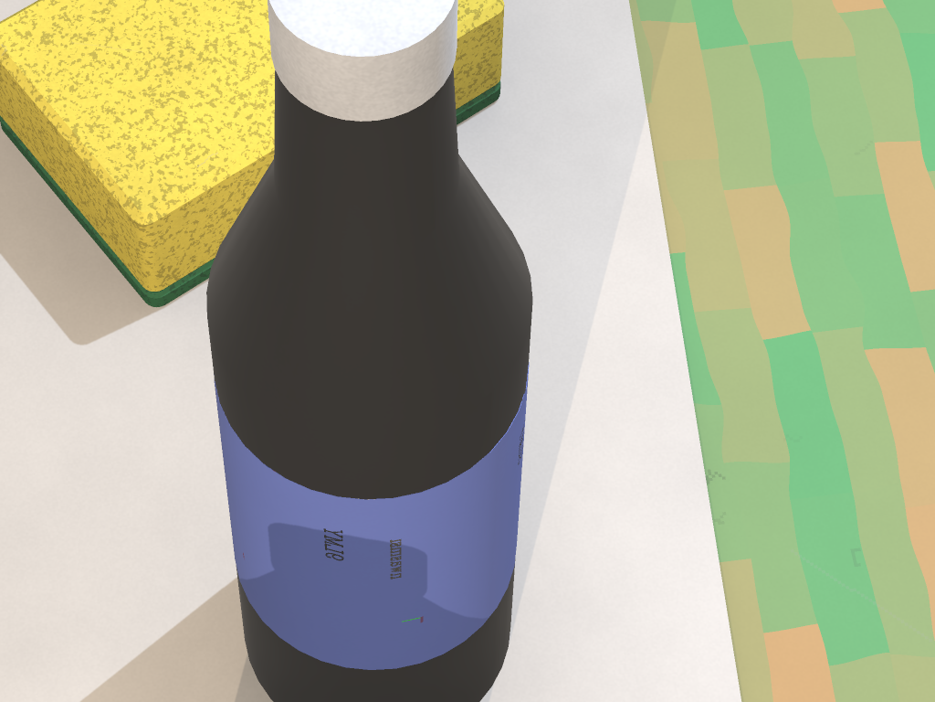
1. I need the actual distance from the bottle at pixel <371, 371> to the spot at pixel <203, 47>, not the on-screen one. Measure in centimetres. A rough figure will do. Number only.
20
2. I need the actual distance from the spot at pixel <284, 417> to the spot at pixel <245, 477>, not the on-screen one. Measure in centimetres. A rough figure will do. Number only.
4
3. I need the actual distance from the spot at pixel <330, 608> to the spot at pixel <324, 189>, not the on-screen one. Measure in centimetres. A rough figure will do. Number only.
13
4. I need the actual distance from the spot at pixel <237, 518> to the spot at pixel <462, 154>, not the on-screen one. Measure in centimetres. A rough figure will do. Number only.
17
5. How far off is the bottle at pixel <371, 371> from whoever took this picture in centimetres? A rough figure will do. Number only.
50
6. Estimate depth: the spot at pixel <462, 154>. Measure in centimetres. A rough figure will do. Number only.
71
